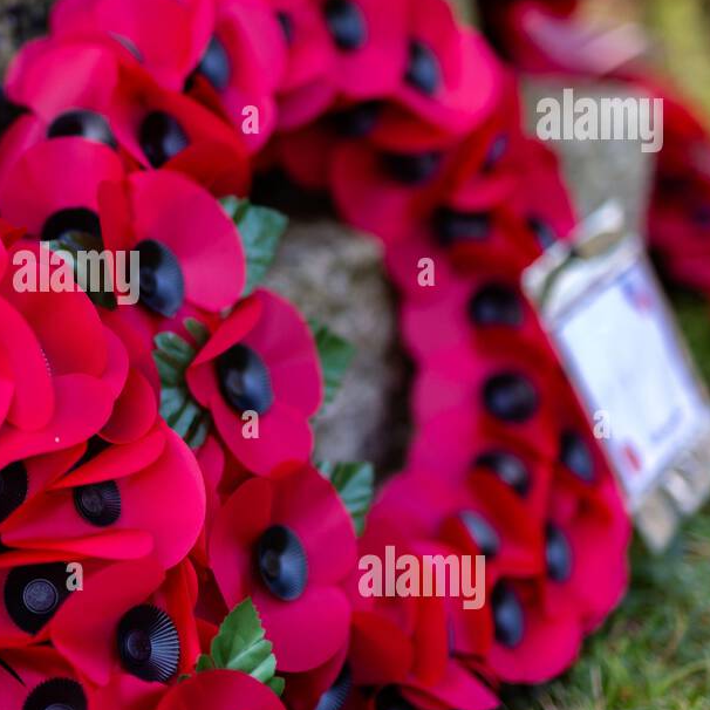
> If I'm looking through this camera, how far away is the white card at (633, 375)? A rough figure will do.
0.88 m
